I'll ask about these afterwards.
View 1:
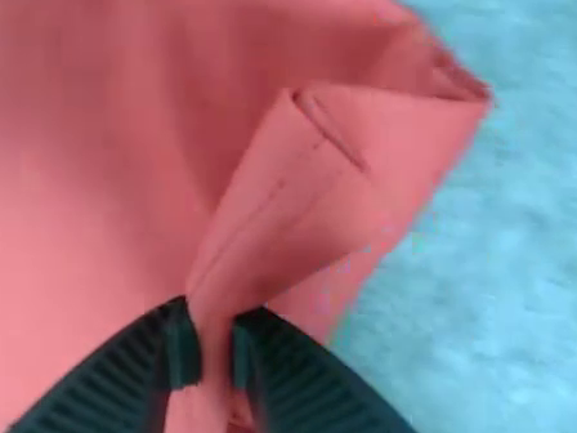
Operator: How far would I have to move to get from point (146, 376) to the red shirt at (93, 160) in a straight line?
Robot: 7.0 cm.
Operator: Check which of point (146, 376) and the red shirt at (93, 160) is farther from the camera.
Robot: The red shirt at (93, 160).
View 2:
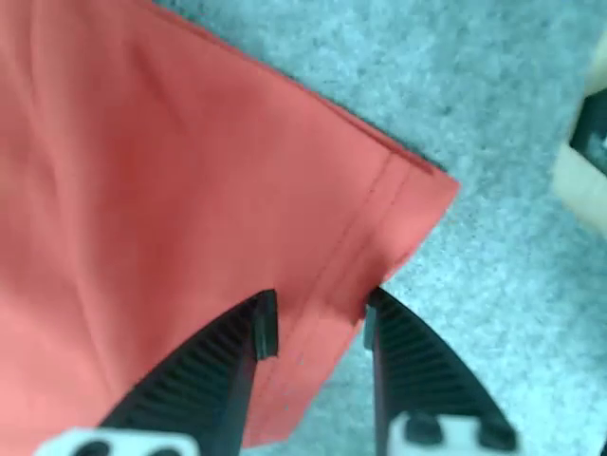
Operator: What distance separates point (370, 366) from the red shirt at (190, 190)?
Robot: 8.4 cm.
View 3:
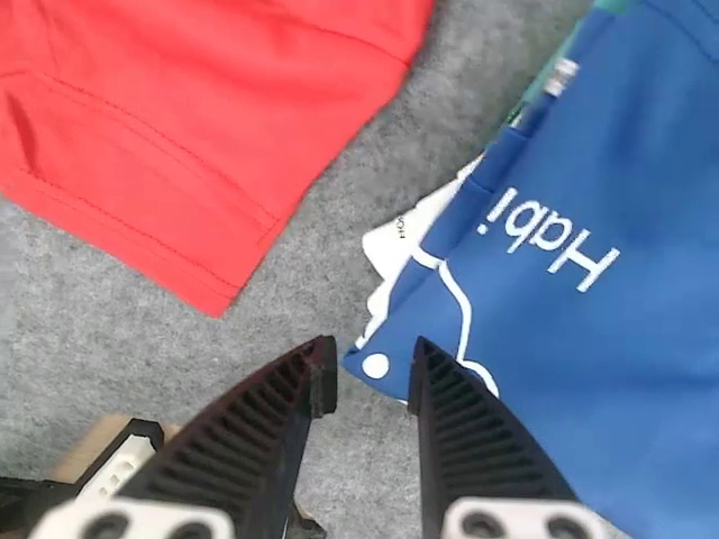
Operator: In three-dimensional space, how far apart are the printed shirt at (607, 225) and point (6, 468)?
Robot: 31.7 cm.
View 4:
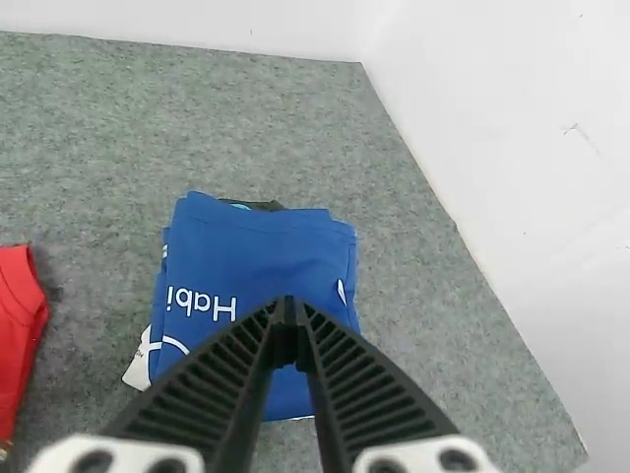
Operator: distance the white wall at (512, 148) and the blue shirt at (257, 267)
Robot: 33.1 cm.
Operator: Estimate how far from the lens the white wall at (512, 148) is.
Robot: 50.6 cm.
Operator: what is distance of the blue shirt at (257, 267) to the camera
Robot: 35.7 cm.
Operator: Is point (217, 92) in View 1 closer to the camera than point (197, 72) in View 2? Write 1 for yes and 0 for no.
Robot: 0
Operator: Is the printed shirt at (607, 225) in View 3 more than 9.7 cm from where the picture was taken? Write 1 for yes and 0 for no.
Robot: 1
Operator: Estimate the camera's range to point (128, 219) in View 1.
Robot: 15.3 cm.
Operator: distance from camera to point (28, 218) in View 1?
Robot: 15.3 cm.
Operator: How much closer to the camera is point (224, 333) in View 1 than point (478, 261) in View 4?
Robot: 44.0 cm.
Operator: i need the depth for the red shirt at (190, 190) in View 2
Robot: 11.4 cm.
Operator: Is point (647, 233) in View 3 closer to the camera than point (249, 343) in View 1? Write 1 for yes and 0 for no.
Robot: 0
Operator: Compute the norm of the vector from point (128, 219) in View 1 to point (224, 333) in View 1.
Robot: 4.6 cm.
